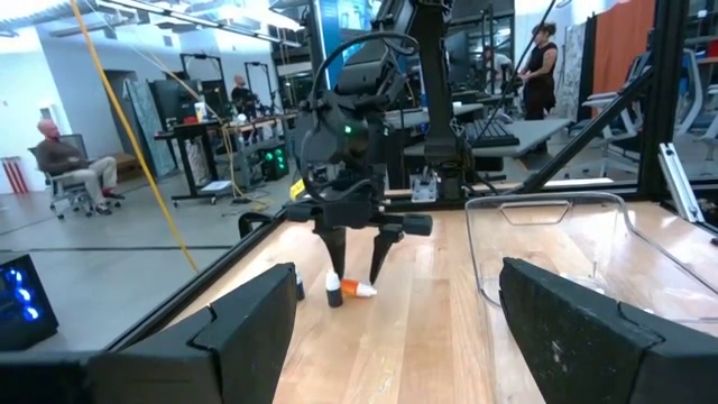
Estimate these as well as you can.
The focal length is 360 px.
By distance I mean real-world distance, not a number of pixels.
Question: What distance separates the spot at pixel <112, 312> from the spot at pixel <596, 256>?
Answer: Estimated: 2556 mm.

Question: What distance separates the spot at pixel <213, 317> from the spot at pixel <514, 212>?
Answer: Estimated: 709 mm.

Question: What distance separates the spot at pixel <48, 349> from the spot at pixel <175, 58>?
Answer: Estimated: 4356 mm.

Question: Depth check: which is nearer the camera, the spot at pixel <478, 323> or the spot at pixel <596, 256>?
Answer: The spot at pixel <478, 323> is closest.

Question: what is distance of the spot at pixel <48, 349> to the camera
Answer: Maybe 1886 mm.

